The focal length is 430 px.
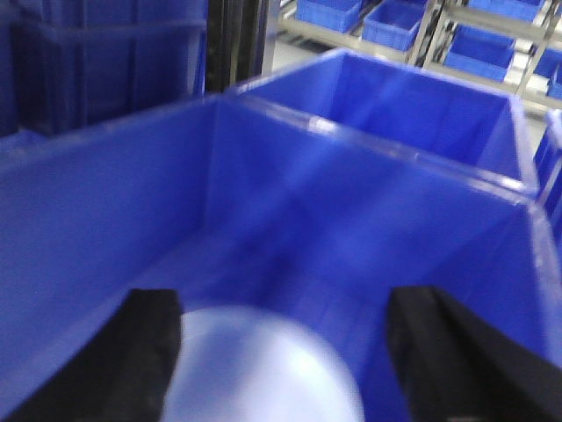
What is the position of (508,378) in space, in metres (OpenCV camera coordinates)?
(0.038, 0.030, 0.073)

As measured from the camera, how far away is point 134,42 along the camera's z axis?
0.64 meters

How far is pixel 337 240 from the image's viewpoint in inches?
19.02

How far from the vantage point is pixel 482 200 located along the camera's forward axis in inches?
15.96

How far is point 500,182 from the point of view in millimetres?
408

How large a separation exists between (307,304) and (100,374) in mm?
410

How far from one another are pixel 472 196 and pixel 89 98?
20.04 inches

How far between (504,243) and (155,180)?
329 millimetres

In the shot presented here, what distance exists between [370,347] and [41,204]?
1.059 ft

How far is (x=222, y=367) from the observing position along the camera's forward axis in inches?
13.29

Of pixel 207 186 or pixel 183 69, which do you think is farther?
pixel 183 69

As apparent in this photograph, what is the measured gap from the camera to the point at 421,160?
0.42 metres

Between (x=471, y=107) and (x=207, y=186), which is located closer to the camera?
(x=207, y=186)

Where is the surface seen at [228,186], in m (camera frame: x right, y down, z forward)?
(-0.063, -0.012, 0.526)

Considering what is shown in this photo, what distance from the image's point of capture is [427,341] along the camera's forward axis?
94 millimetres

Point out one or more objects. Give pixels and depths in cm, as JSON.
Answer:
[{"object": "big blue bin", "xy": [370, 202], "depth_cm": 45.1}, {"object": "plate", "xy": [255, 369], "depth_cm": 34.1}]

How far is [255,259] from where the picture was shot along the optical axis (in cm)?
52.3

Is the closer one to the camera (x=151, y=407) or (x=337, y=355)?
(x=151, y=407)
